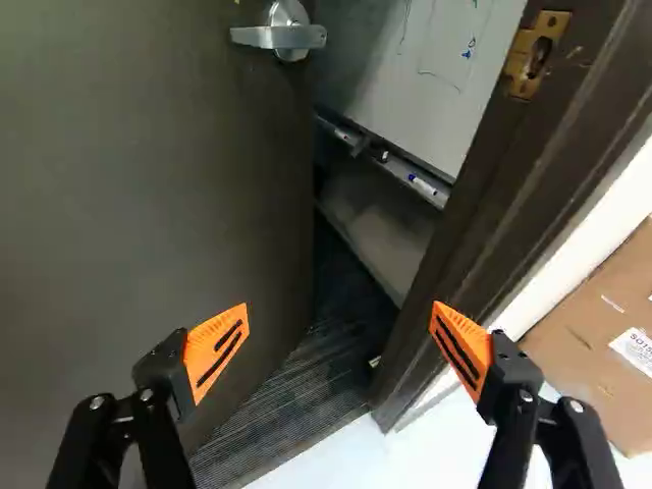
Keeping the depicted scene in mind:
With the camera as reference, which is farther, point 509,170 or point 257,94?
point 257,94

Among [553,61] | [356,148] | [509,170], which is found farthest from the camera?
[356,148]

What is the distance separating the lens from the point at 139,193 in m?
0.333

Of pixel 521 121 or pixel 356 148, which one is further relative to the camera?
pixel 356 148

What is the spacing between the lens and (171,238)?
1.307ft

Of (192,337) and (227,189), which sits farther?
(227,189)

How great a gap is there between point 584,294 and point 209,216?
1.165 metres

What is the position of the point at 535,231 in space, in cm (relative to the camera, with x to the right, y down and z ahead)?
(22.6, -2.5, 27.1)

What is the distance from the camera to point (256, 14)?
1.138ft

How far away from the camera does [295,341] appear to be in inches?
40.59

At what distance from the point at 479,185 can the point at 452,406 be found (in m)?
0.970

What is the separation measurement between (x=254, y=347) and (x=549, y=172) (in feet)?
2.628

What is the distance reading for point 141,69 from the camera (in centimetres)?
27.6

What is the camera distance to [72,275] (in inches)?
12.16

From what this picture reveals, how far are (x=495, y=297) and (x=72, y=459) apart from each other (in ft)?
1.340

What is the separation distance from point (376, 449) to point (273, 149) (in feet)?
3.223

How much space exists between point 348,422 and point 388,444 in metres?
0.152

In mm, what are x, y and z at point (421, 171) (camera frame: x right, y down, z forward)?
(282, -269, 791)

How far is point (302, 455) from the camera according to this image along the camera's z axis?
0.797 meters

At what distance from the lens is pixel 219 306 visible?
0.561 metres

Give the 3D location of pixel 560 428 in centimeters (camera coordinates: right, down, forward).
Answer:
(9.5, 7.3, 9.9)

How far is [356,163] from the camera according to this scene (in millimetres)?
1340

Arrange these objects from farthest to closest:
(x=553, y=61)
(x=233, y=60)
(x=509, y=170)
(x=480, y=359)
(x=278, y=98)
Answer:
(x=278, y=98)
(x=233, y=60)
(x=509, y=170)
(x=553, y=61)
(x=480, y=359)
